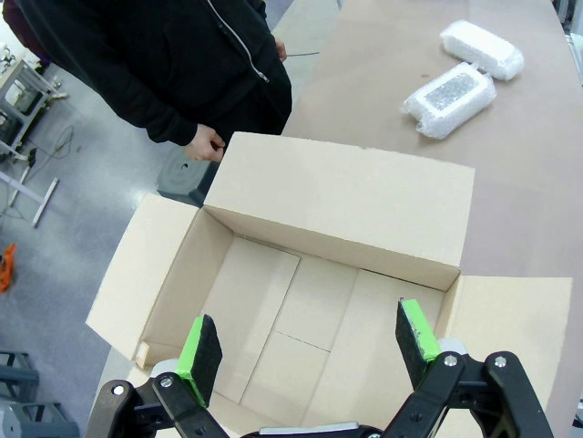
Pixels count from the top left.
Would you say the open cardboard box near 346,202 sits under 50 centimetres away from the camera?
Yes.
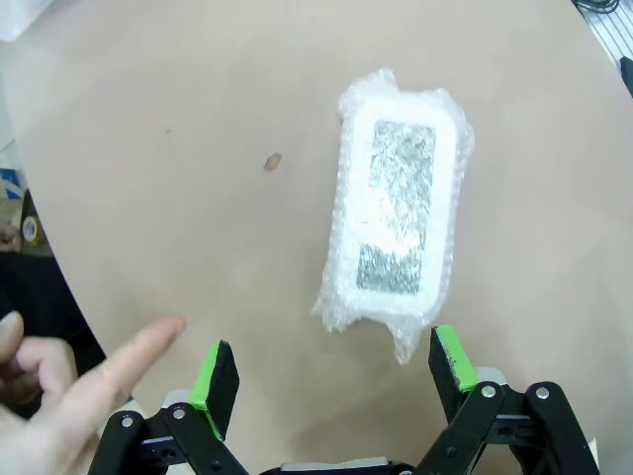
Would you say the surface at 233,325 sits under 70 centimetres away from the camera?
Yes.
